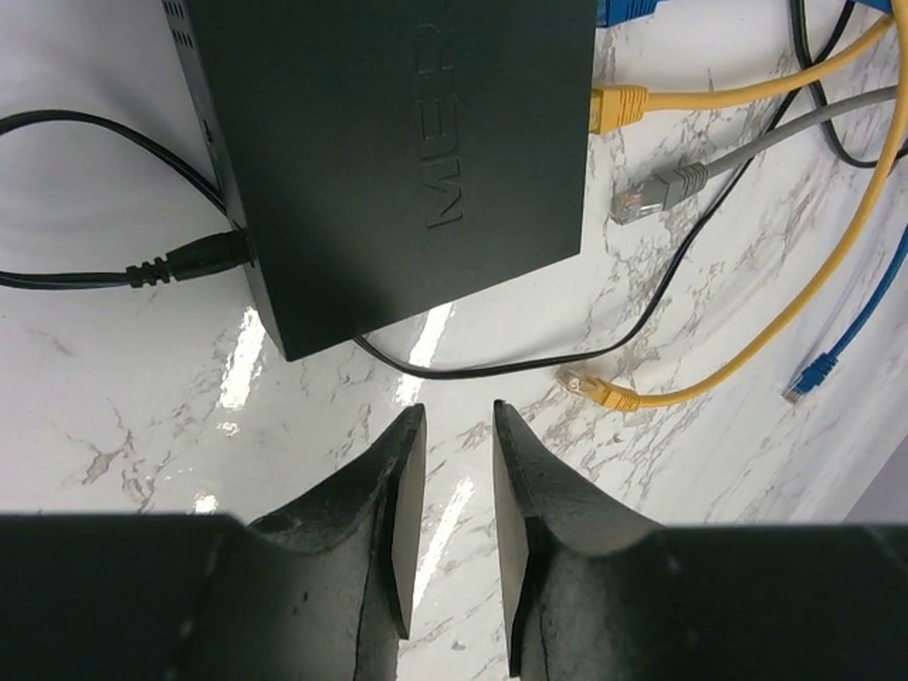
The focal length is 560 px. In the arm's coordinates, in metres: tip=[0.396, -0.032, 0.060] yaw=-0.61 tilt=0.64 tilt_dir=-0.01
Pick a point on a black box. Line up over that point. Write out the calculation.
Black box: at (383, 141)
Spot straight below the gripper: (377, 333)
Offset right in the image ~ -0.007 m
Offset up in the image ~ 0.067 m
Image right, in the arm's axes = (cos(yaw), sin(yaw)) = (cos(-0.61), sin(-0.61)) = (0.820, -0.573)
Image up, in the arm's axes = (-sin(yaw), cos(yaw)) = (0.573, 0.820)
Move = offset right * image right + offset up * image up = -0.007 * (0.820, -0.573) + 0.067 * (0.573, 0.820) = (0.033, 0.059) m
Goal = tip + move = (0.396, -0.032) + (0.033, 0.059) = (0.429, 0.027) m
Distance to move = sqrt(0.033**2 + 0.059**2) = 0.068 m
Lined up before moving (within 0.02 m)? 0.068 >= 0.02, so no
